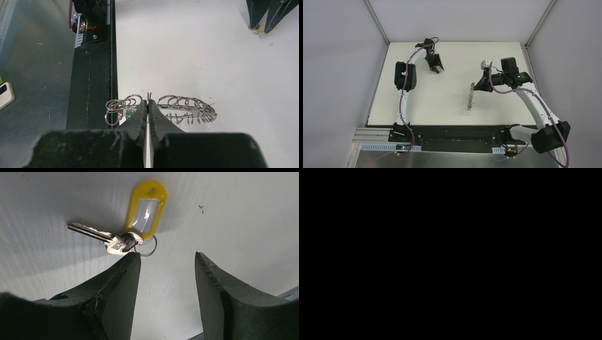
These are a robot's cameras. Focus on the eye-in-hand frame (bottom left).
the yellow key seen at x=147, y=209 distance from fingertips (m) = 0.04
